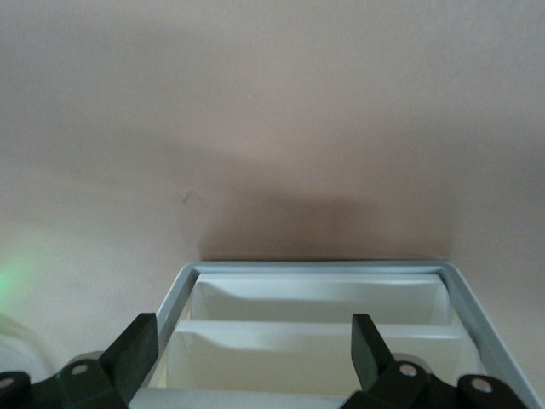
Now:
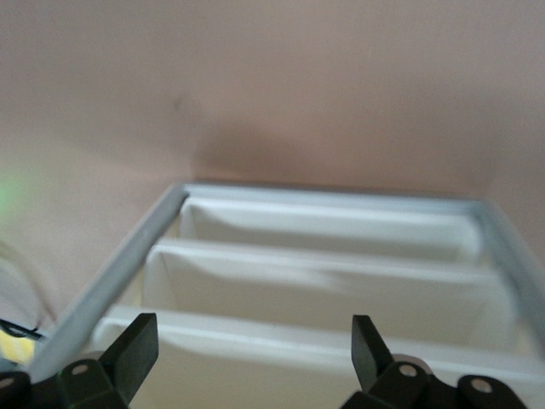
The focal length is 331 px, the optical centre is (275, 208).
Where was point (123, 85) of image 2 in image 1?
[139, 187]
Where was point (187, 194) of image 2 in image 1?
[197, 274]
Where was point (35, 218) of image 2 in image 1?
[52, 299]
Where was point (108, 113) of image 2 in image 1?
[125, 209]
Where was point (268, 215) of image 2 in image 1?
[268, 287]
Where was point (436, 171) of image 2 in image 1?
[406, 242]
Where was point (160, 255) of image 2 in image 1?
[179, 335]
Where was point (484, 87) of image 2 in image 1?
[434, 178]
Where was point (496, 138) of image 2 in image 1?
[450, 214]
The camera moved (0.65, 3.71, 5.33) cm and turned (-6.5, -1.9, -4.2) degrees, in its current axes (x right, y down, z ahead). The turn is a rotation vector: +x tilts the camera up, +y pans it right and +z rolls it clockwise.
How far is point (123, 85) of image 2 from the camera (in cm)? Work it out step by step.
In image 1: (139, 187)
Lens distortion: small
Without the rotation = (139, 187) rotated by (6.5, 1.9, 4.2) degrees = (153, 140)
Parallax in y = 140 - 85 = 55 px
Pixels from centre = 140 - 208 = -68 px
Depth = (focal length * move down - pixels from centre * move ahead) / parallax = (331 * 3.71 - (-68) * 5.33) / 55 = (1228.01 - (-362.44)) / 55 = 1590.45 / 55 = 28.9 cm
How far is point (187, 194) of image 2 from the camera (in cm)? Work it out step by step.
In image 1: (197, 274)
Lens distortion: small
Without the rotation = (197, 274) rotated by (6.5, 1.9, 4.2) degrees = (206, 230)
Parallax in y = 230 - 194 = 36 px
Pixels from centre = 230 - 208 = 22 px
Depth = (focal length * move down - pixels from centre * move ahead) / parallax = (331 * 3.71 - 22 * 5.33) / 36 = (1228.01 - 117.26) / 36 = 1110.75 / 36 = 30.9 cm
